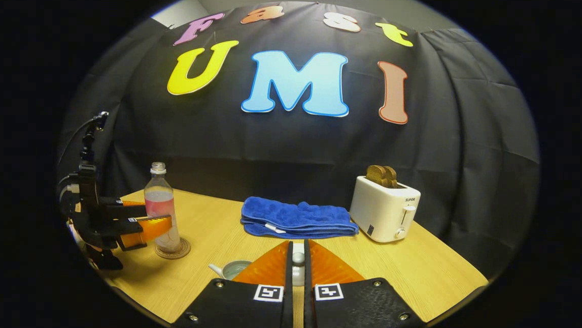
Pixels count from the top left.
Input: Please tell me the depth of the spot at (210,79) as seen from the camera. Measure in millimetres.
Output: Its depth is about 505 mm.
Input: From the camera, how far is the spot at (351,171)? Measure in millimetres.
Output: I'd estimate 574 mm.
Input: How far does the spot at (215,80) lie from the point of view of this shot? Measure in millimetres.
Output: The depth is 533 mm.
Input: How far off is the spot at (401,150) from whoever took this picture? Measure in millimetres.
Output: It's 553 mm away.
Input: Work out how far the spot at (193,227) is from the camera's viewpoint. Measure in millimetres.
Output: The depth is 369 mm.
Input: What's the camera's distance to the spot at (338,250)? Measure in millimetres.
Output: 334 mm.
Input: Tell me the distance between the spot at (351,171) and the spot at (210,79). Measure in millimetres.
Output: The distance is about 686 mm.
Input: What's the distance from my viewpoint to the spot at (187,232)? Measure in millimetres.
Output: Somewhere near 339 mm.
